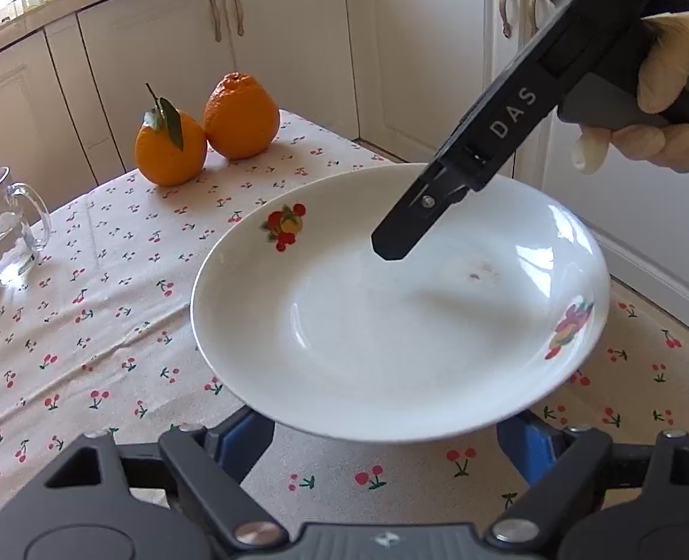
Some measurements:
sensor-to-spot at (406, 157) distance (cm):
131
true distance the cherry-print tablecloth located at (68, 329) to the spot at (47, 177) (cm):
91
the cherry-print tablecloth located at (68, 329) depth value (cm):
29
